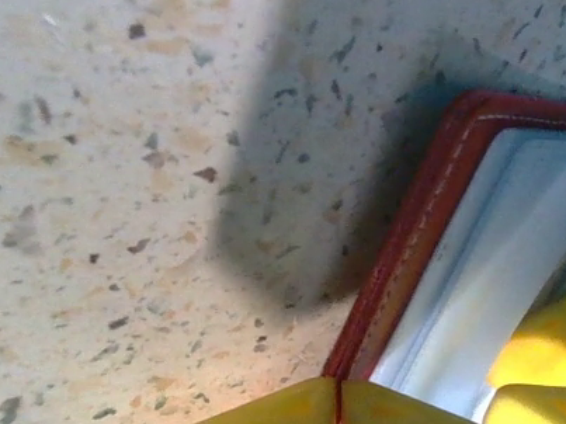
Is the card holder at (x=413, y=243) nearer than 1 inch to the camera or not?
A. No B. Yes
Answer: A
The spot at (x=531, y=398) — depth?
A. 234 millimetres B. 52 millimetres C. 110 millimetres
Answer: C
